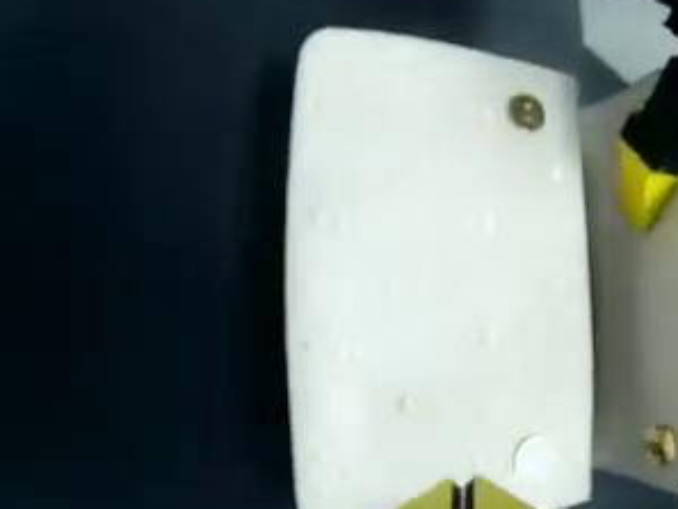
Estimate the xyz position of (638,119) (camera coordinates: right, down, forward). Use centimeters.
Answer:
(11.5, -5.7, 16.1)

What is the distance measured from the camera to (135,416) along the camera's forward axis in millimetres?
178

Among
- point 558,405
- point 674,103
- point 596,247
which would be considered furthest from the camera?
point 596,247

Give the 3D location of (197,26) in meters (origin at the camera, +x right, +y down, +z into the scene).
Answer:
(-0.072, -0.107, 0.206)

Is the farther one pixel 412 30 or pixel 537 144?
pixel 412 30

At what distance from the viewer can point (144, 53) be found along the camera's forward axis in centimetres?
19.2

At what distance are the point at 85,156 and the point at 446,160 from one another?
0.148m

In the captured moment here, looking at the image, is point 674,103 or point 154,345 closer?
point 674,103

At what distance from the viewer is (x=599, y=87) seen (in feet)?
1.346

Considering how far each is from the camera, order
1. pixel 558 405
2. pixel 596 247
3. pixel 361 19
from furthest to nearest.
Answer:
1. pixel 361 19
2. pixel 596 247
3. pixel 558 405

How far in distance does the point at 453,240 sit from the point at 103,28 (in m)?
0.180

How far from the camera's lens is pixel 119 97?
0.186m

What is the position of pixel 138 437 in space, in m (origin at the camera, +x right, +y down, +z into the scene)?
(-0.086, 0.070, 0.178)

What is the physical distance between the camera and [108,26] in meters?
0.182

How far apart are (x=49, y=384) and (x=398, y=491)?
0.142m

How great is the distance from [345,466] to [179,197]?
0.127m

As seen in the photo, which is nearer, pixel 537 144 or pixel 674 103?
pixel 674 103

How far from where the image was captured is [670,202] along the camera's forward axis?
0.169 m

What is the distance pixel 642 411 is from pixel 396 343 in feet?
0.382

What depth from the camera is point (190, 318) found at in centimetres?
19.7

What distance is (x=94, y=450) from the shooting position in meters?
0.167

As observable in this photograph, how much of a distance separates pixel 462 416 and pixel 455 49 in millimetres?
156

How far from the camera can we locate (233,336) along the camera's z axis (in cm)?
20.6
